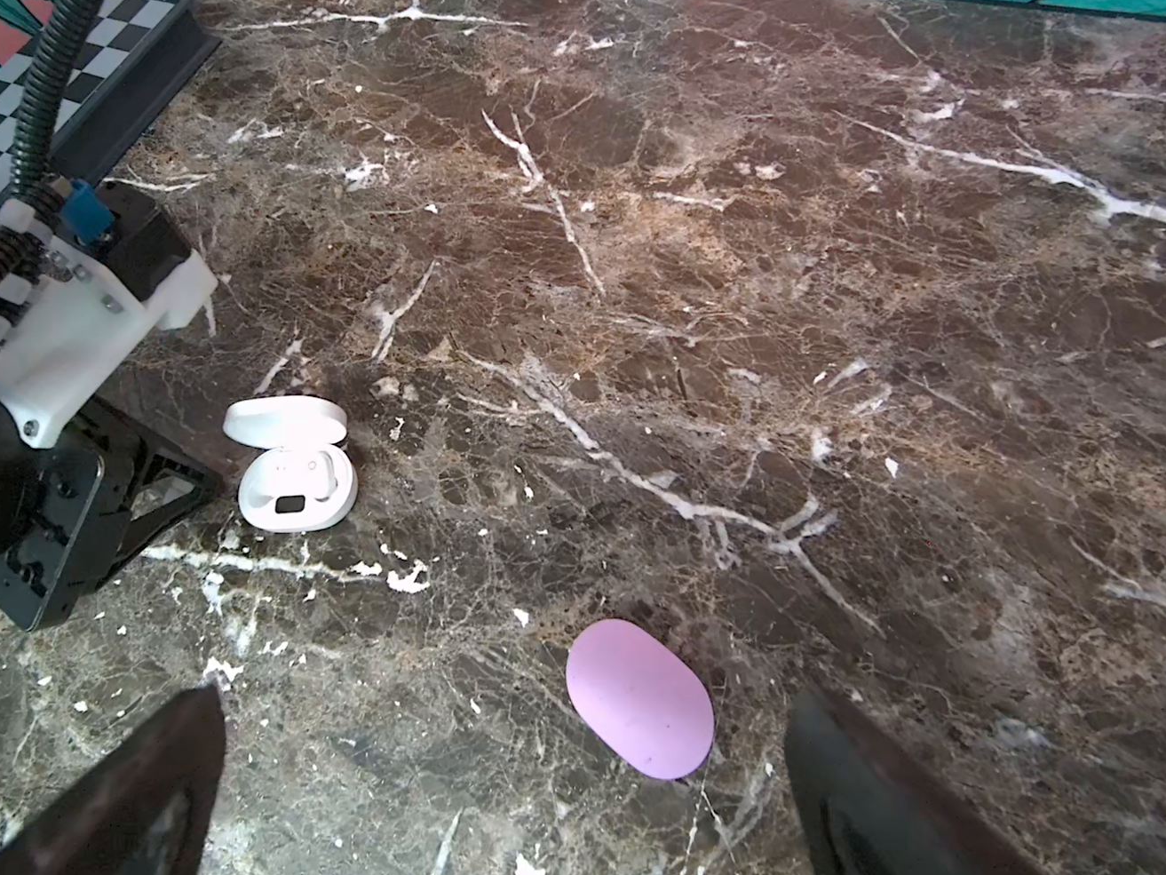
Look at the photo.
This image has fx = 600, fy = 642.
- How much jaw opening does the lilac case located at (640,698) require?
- 0.041 m
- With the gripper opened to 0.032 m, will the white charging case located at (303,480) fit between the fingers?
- no
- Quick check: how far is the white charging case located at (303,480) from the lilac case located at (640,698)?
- 0.180 m
